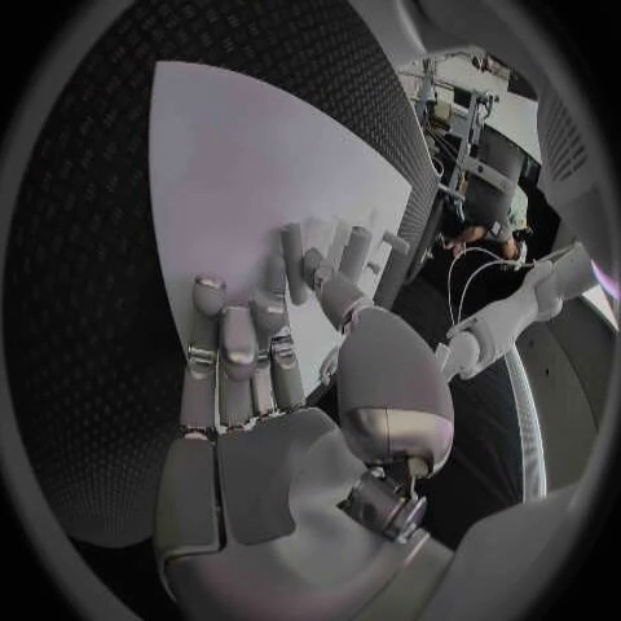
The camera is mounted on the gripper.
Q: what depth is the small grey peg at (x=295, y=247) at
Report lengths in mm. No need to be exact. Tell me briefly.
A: Somewhere near 122 millimeters.
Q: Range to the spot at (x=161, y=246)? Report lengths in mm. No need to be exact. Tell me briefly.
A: 68 millimeters from the camera.
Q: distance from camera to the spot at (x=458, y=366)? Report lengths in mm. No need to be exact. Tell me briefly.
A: That's 304 millimeters.
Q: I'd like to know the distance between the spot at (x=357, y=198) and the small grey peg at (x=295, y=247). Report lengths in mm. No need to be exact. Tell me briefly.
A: ~102 millimeters
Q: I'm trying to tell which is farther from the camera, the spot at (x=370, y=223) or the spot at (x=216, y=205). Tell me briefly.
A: the spot at (x=370, y=223)
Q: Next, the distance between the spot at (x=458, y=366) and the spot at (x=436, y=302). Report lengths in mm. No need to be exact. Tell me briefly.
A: Somewhere around 2116 millimeters.
